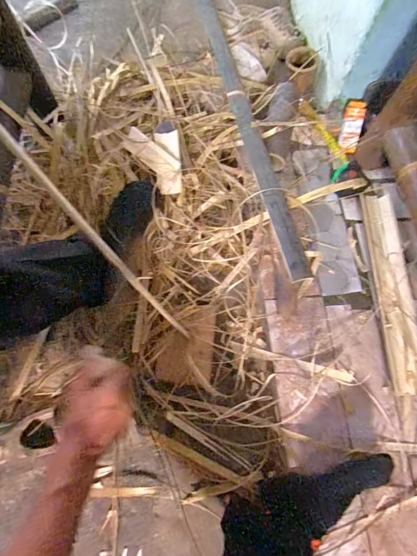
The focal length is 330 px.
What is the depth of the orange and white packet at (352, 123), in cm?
81.1
